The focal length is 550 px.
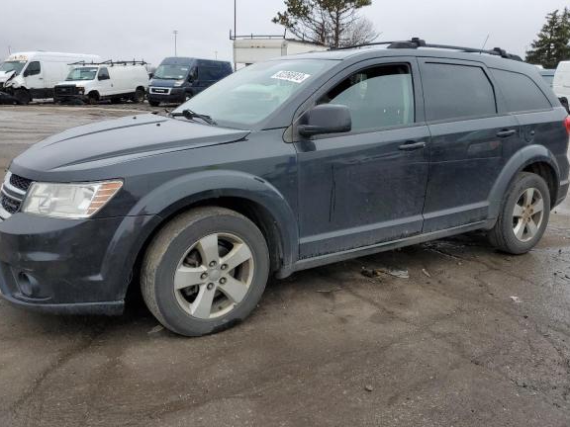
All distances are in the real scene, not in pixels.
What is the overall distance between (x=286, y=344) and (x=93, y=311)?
1.08 meters

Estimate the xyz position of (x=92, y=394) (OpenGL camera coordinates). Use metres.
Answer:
(-0.92, -0.86, -2.62)

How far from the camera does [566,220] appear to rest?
6252mm

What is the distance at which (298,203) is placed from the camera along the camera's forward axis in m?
3.40

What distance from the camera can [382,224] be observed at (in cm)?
383

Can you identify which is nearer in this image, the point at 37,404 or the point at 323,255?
the point at 37,404

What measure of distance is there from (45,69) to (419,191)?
26.2 m

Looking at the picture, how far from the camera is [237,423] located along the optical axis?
243 centimetres

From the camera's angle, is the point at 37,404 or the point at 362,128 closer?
the point at 37,404

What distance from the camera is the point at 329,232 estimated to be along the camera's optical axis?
3590 millimetres

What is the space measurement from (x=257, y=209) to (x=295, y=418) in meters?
1.28

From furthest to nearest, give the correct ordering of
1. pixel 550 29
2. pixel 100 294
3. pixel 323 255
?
pixel 550 29, pixel 323 255, pixel 100 294

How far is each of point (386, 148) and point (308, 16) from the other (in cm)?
4561

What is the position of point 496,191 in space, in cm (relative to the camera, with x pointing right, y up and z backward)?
(171, 18, -444)

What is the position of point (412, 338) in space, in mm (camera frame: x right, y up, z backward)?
(754, -742, -3273)

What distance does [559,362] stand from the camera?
304cm

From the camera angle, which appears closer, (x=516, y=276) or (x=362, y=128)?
(x=362, y=128)

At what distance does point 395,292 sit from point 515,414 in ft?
4.89

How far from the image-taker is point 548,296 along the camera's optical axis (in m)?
3.99

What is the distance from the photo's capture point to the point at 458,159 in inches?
163

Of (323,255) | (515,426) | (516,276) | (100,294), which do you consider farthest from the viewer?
(516,276)

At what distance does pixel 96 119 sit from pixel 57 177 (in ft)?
52.3

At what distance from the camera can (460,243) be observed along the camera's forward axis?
5240 mm
